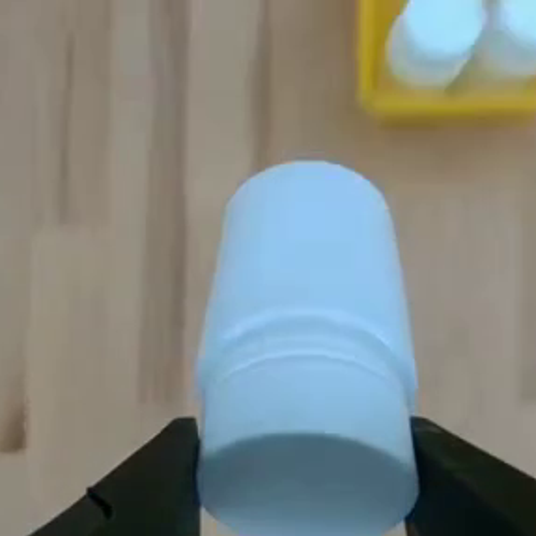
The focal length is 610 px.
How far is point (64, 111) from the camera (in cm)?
35.3
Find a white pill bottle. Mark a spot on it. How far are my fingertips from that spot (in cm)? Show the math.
Where the fingertips would meet: pixel (295, 442), depth ≈ 10.9 cm
White pill bottle: pixel (309, 376), depth ≈ 8.9 cm
Forward = object depth - fingertip depth = 8.9 - 10.9 = -2.0 cm
Right of the fingertips ≈ 0.0 cm
Down from the fingertips ≈ -1.3 cm
Total distance = √(forward² + right² + down²) = √((-2.0)² + 0.0² + (-1.3)²) = 2.4 cm
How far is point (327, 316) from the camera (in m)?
0.10
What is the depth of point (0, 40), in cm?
35.6
